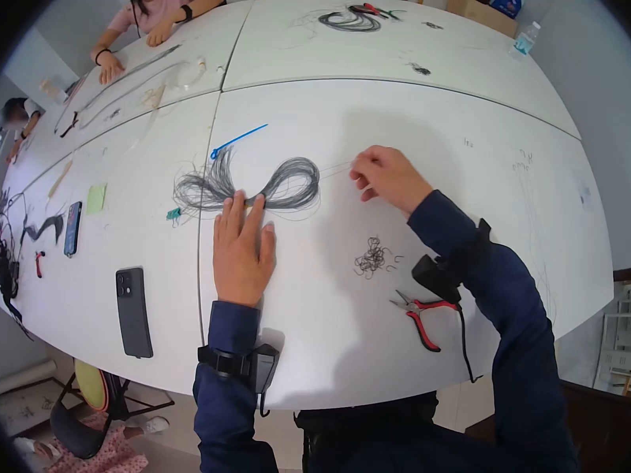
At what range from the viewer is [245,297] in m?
0.296

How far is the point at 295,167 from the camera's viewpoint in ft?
1.242

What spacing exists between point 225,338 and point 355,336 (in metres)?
0.179

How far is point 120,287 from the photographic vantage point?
1.113ft

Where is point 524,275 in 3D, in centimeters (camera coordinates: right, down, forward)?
(25.8, 4.5, 21.2)

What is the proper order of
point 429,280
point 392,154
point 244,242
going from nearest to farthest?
point 429,280 → point 392,154 → point 244,242

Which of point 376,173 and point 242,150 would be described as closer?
point 376,173

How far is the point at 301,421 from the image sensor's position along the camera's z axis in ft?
1.529

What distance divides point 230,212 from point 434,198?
0.279 m

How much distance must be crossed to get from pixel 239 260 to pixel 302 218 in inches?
4.39

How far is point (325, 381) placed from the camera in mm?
316

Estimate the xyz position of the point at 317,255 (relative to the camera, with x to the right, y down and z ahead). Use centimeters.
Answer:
(0.3, 2.7, 34.9)

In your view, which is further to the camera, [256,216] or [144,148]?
[144,148]

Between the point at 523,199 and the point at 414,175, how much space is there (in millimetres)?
341

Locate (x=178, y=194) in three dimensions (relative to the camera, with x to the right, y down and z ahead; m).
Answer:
(-0.245, -0.078, 0.380)

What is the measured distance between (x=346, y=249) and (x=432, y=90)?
1.357 feet

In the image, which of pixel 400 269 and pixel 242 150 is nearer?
pixel 400 269

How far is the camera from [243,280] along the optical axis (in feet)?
0.985

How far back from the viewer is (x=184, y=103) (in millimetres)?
420

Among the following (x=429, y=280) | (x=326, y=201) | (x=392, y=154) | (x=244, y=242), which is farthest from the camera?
(x=326, y=201)

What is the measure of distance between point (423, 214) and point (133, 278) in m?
0.473

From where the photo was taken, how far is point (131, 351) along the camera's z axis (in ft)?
1.029

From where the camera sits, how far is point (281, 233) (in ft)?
1.174
